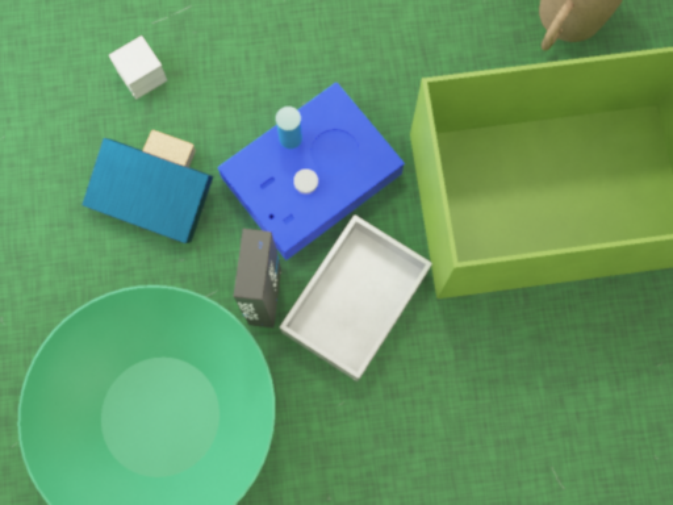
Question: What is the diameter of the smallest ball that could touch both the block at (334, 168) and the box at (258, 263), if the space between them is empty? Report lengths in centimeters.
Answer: 1.2

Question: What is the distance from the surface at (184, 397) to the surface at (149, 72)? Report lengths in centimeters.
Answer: 36.9

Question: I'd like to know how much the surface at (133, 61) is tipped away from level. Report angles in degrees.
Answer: 0

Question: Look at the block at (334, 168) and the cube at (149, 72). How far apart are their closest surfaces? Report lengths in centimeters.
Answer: 13.8

